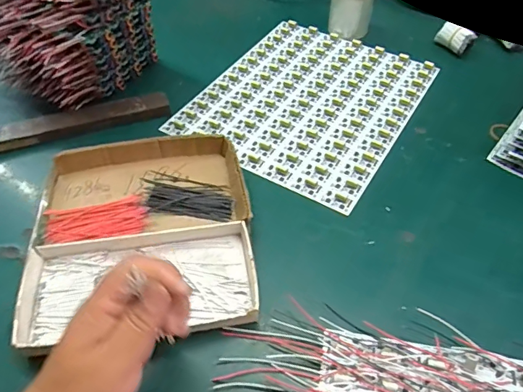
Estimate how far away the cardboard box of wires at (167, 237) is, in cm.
41.2
